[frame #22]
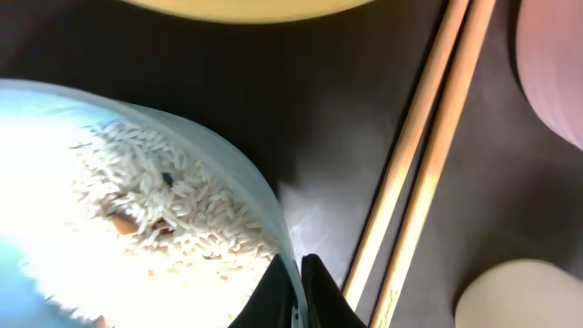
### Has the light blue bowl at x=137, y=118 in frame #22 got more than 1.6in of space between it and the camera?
Yes.

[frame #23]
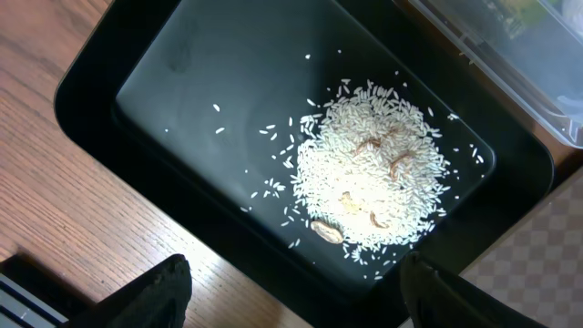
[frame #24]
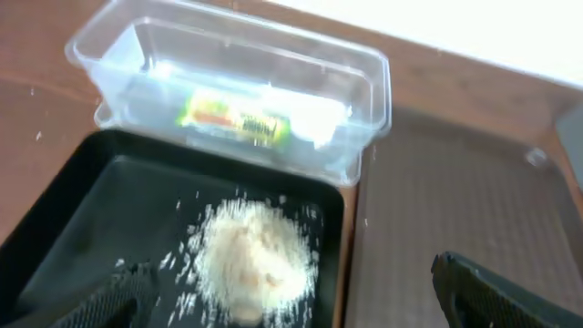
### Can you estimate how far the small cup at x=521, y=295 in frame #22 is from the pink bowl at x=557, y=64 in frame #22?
About 3.6in.

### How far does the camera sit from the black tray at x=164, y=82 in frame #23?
About 8.4in.

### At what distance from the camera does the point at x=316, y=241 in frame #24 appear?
About 12.5in.

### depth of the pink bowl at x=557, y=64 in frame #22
About 3.5in.

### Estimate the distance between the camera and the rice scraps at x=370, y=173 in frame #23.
About 8.4in.

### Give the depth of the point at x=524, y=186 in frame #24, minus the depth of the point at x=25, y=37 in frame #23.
8.0in.

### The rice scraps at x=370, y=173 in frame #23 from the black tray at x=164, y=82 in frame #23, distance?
About 6.4in.

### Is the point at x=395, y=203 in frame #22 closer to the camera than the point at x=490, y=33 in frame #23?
Yes.

